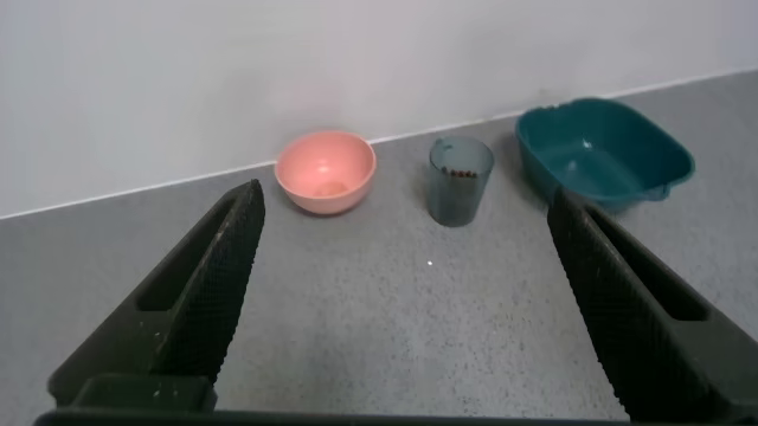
Q: Along whichever side is longest, how long is the cup in centimeters? Number only.
A: 12.8
Q: Is the cup's width bigger than 16 centimeters? Return a boolean.
A: false
Q: From the camera's point of view, which is nearer: the cup or the bowl?
A: cup
